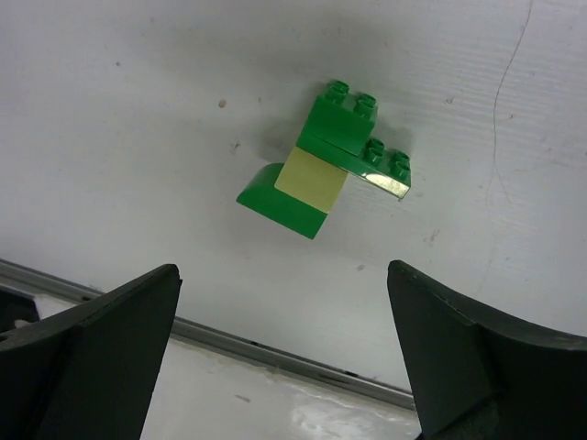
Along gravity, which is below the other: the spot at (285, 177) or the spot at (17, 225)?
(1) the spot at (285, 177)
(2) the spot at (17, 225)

(2)

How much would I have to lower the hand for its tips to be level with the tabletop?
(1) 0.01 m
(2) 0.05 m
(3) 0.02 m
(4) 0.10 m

(4)

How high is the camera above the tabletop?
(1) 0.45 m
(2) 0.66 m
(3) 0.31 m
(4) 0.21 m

(4)

